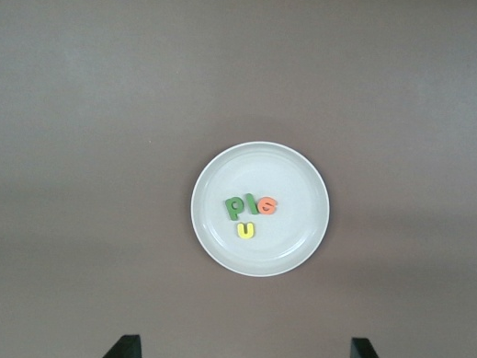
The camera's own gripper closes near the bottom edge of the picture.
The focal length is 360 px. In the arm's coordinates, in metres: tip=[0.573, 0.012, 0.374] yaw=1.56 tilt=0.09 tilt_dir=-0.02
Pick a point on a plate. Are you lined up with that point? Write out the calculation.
Plate: at (261, 201)
Spot straight below the gripper: (262, 206)
Offset right in the picture ~ -0.002 m
Offset up in the picture ~ 0.008 m
Picture right, in the arm's axes = (cos(yaw), sin(yaw)) = (cos(1.56), sin(1.56)) = (0.011, 1.000)
Picture up, in the arm's axes = (-sin(yaw), cos(yaw)) = (-1.000, 0.011)
Move = offset right * picture right + offset up * picture up = -0.002 * (0.011, 1.000) + 0.008 * (-1.000, 0.011) = (-0.008, -0.002) m
New position = tip + move = (0.573, 0.012) + (-0.008, -0.002) = (0.565, 0.010) m
Distance to move = sqrt((-0.008)**2 + (-0.002)**2) = 0.008 m
Lined up (within 0.02 m)? 0.008 < 0.02, so yes
